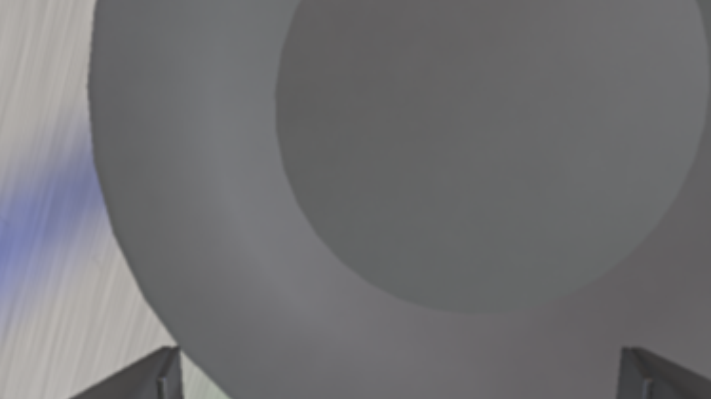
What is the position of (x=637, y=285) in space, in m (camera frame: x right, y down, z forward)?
(0.091, 0.028, 0.269)

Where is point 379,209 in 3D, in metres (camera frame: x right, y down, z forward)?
(0.007, 0.003, 0.256)

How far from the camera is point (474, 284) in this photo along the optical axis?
266mm

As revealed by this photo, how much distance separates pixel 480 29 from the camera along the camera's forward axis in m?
0.246

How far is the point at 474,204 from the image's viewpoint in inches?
10.20

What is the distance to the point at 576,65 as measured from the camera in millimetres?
252

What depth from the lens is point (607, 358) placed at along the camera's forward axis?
0.268 m

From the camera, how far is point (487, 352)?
10.54 inches

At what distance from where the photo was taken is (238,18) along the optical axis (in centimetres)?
23.2

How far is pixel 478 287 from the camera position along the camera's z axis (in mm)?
266

